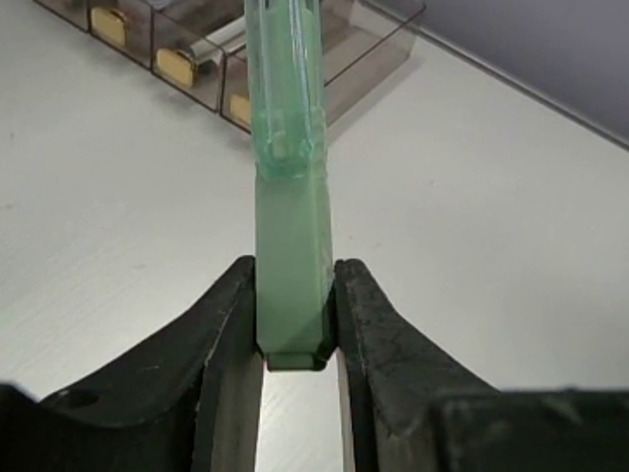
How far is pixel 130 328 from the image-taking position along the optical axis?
0.431 m

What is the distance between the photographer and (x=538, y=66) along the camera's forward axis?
734mm

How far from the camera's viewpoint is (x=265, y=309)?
0.413 ft

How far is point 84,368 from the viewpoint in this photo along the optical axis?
1.338 ft

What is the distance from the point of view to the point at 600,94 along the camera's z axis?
0.708m

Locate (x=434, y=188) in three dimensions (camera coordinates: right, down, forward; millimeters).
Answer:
(101, -41, 571)

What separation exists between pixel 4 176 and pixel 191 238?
14.5 centimetres

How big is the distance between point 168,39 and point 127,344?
269 mm

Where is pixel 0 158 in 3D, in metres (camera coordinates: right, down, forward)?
(-0.234, -0.058, 0.505)

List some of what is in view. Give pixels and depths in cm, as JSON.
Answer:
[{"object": "pale green highlighter", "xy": [283, 32], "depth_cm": 12.5}]

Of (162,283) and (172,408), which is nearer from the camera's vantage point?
(172,408)

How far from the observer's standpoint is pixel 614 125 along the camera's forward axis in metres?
0.718

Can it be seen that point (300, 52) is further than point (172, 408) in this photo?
Yes

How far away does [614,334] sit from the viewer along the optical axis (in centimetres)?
50.1

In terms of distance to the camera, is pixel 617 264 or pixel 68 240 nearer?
pixel 68 240

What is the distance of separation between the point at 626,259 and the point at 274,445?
0.338m

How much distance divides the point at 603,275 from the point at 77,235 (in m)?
0.403

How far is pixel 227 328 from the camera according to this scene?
105 mm
